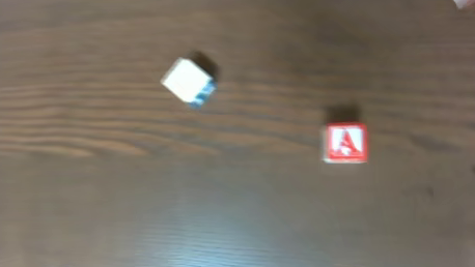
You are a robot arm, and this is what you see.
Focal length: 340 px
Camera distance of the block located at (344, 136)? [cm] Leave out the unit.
27.0
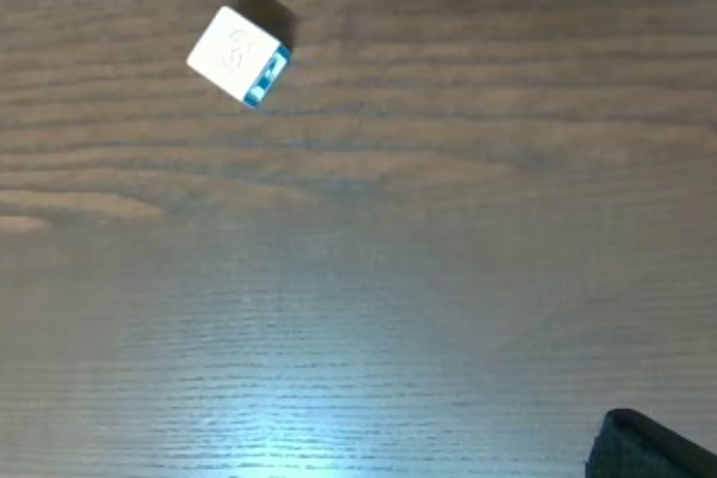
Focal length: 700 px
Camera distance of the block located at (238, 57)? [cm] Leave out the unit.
29.6
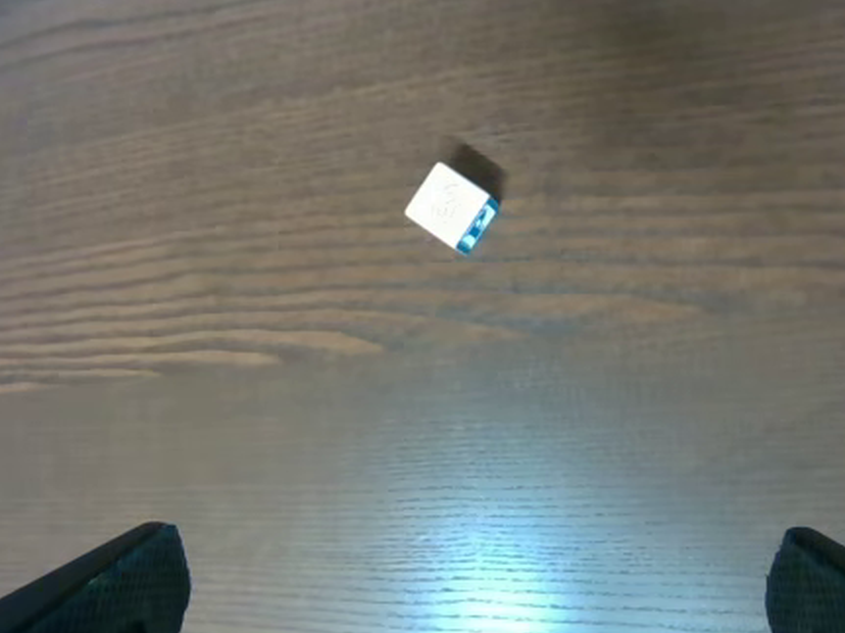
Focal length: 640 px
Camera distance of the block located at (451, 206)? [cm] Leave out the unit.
29.6
